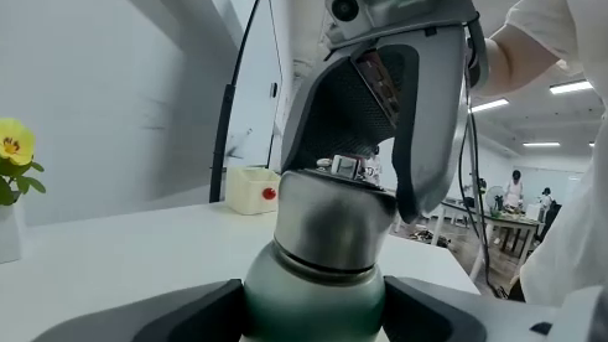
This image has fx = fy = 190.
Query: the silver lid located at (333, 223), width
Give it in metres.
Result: Around 0.049 m, I'd say.
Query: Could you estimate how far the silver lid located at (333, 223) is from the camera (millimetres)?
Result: Somewhere near 71 mm.
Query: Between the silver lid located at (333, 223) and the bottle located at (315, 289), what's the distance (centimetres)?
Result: 3.0 cm or so.
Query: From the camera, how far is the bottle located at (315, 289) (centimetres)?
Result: I'd estimate 7.3 cm.
